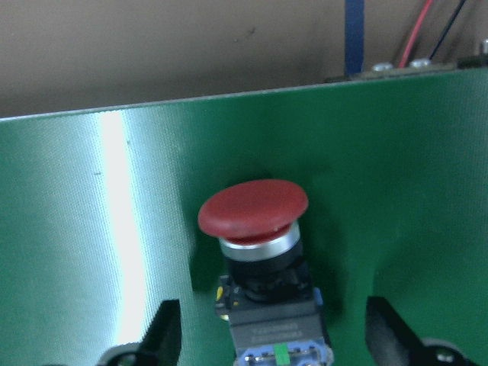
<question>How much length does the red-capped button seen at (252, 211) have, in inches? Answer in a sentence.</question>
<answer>The longest measurement of the red-capped button seen at (252, 211) is around 1.6 inches.</answer>
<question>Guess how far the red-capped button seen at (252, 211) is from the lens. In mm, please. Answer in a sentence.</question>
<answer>The red-capped button seen at (252, 211) lies at roughly 126 millimeters from the camera.</answer>
